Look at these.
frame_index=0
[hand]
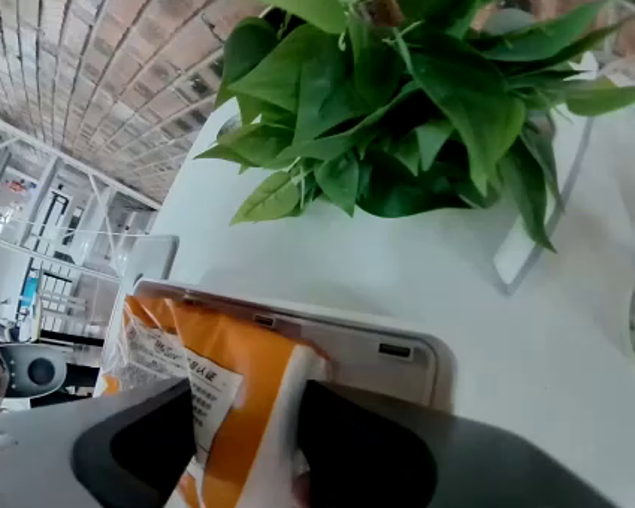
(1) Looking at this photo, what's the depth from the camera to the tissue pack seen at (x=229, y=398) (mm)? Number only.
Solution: 69
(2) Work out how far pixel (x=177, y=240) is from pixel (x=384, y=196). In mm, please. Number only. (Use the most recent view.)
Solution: 237
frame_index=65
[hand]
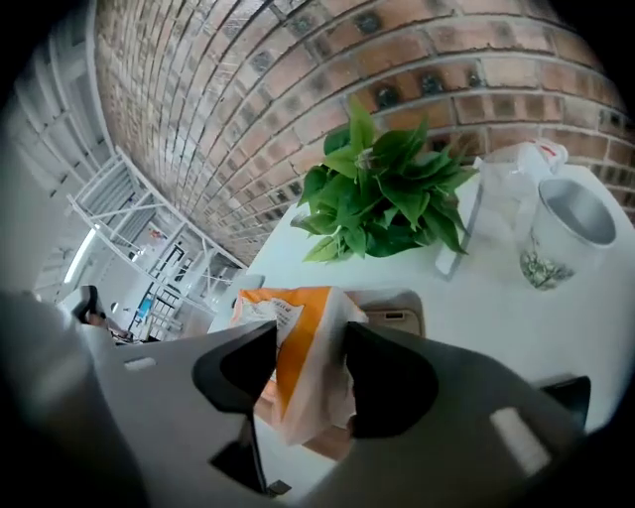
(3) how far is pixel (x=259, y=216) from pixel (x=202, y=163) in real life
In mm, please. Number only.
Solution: 323
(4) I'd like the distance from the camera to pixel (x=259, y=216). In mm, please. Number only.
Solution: 613
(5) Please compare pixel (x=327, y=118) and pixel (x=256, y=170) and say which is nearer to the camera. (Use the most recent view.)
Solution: pixel (x=327, y=118)
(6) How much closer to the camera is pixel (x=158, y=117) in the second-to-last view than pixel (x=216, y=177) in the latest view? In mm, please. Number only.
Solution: 90
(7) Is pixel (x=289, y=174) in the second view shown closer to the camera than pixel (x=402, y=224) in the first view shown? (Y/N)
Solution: N
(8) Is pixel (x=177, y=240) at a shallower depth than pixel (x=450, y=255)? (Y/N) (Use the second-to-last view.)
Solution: N
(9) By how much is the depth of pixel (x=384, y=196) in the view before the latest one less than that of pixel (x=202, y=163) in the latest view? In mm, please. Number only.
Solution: 326
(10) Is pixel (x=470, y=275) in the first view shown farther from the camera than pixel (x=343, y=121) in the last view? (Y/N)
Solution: N
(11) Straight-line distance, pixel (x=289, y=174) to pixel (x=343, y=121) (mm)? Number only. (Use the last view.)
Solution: 199
